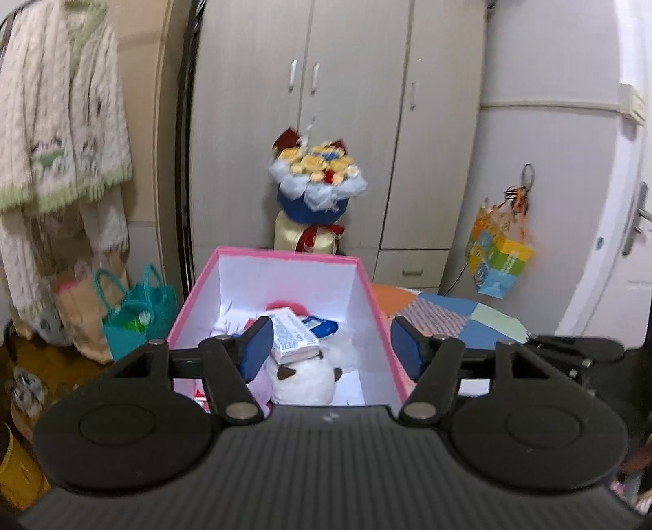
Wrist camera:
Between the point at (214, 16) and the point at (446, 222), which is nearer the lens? point at (214, 16)
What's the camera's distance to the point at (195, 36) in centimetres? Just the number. 76.9
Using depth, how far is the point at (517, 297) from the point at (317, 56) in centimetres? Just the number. 99.9
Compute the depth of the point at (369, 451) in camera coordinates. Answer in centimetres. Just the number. 4.8
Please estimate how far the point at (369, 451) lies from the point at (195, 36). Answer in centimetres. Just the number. 115.2
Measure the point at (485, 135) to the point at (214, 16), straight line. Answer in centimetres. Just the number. 107.9
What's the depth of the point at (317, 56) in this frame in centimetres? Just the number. 82.8
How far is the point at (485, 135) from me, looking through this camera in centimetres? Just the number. 103.4
